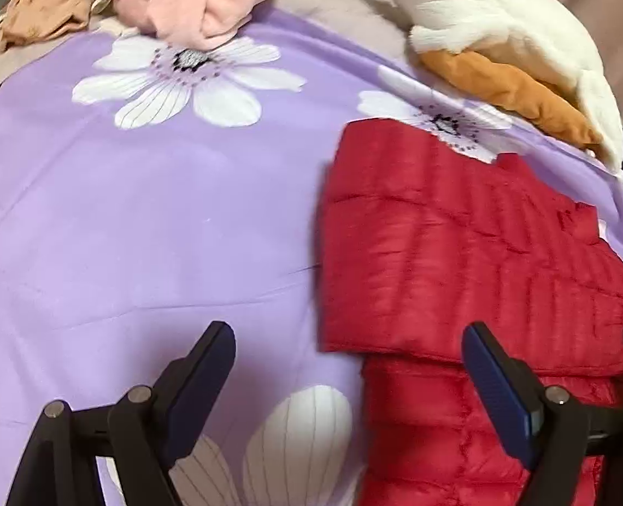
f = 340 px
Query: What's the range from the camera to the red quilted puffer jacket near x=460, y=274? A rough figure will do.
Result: About 19 cm from the camera.
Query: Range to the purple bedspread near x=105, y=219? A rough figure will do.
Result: The purple bedspread near x=105, y=219 sits about 19 cm away.
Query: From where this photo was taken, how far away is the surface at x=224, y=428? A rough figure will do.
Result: The camera is 15 cm from the surface at x=224, y=428.
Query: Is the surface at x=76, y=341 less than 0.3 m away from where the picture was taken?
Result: yes
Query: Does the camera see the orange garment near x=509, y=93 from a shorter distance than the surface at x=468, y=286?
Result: no
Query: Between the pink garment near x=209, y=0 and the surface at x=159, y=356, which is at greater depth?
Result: The pink garment near x=209, y=0, it's more distant.
